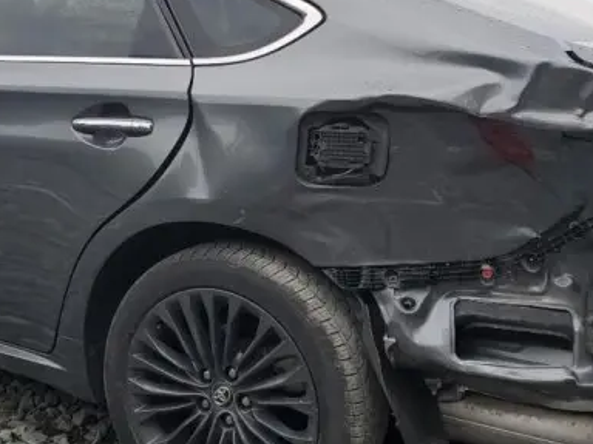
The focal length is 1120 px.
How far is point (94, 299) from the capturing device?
9.97 feet

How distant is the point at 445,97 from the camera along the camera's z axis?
248 centimetres

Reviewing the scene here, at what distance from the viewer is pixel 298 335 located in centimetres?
266

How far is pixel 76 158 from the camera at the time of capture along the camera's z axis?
2.95 meters

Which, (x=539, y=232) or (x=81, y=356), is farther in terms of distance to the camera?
(x=81, y=356)

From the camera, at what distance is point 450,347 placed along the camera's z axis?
99.9 inches

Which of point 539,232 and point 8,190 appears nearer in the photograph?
point 539,232

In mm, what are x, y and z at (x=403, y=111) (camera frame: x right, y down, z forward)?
(237, -246, 2520)

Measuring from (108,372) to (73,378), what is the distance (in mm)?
193

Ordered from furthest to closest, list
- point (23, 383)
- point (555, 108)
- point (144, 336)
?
point (23, 383) → point (144, 336) → point (555, 108)

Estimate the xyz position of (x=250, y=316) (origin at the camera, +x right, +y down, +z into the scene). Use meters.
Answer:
(-0.11, 0.23, 2.76)

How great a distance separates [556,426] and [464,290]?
36 cm

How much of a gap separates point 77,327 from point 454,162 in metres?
1.20

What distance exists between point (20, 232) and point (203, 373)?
69 centimetres

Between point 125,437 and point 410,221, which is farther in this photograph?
point 125,437

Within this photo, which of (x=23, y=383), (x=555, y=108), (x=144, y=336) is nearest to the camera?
(x=555, y=108)

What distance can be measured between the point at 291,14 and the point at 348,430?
1016 mm

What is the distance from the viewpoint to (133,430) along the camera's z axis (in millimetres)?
2979

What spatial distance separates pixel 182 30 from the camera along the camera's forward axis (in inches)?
114

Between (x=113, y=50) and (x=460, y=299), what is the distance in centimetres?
116

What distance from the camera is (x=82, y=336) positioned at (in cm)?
308

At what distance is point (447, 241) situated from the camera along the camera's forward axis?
2512mm

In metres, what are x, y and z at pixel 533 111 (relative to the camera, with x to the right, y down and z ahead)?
(0.50, -0.23, 2.43)
